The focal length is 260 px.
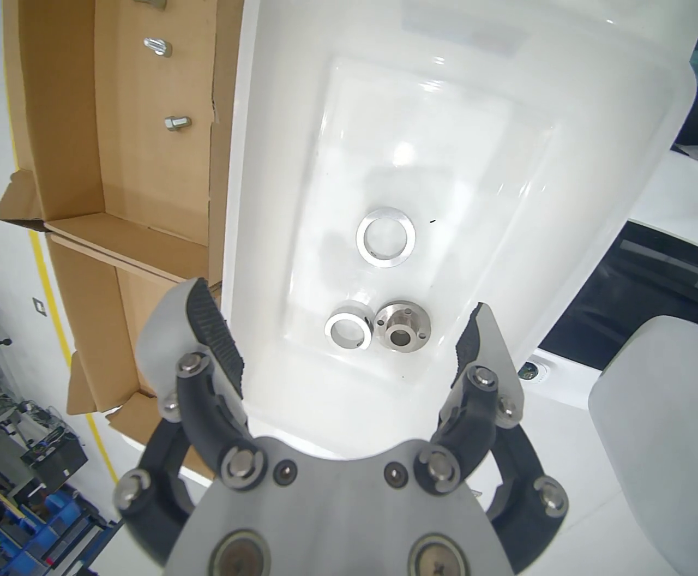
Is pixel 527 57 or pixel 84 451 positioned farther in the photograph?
pixel 84 451

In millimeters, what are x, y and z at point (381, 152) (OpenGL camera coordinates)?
(33, 112, -207)

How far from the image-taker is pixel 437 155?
0.650 ft

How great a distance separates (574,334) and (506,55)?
2.002 ft

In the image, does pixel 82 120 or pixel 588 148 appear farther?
pixel 82 120

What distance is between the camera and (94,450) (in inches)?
97.34

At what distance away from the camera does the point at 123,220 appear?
30.1cm

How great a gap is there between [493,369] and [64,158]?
41.1cm

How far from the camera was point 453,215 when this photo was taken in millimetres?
212

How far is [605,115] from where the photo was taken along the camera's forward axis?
0.529 feet

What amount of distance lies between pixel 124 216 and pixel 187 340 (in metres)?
0.32

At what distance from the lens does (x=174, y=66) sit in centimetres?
21.8

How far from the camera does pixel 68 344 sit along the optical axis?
177.9cm

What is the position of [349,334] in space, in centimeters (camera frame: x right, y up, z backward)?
(1.1, -4.6, -28.0)

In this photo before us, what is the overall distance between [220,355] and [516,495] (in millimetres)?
99

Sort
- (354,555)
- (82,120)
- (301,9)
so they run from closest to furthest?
(354,555) → (301,9) → (82,120)

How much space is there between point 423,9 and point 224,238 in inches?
8.77

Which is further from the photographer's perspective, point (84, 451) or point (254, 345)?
point (84, 451)

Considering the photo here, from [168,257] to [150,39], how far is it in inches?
7.34

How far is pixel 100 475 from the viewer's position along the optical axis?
2768 millimetres

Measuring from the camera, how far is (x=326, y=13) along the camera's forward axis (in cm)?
17.8

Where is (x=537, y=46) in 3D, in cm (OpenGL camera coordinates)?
(13.3, 16.5, -15.7)

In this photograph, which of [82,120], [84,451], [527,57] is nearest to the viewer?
[527,57]
